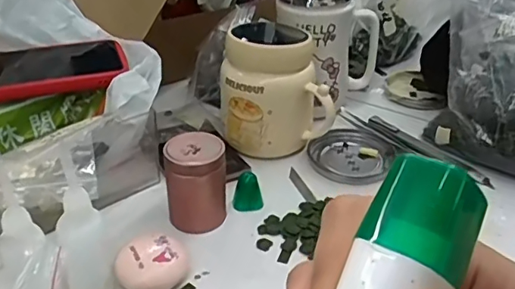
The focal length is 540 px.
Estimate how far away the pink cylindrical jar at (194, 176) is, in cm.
40.6
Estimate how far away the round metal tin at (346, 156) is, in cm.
49.7
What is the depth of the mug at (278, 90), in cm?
49.5
